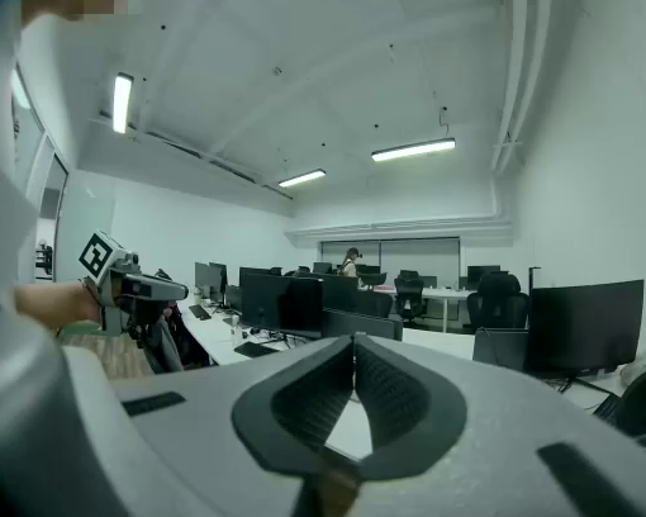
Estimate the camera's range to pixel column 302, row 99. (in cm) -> 218 cm
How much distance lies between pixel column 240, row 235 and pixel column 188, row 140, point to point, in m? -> 2.45 m
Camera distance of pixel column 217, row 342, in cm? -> 122 cm
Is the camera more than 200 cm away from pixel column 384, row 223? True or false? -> true
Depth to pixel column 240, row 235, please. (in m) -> 4.70 m
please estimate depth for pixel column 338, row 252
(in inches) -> 204 in
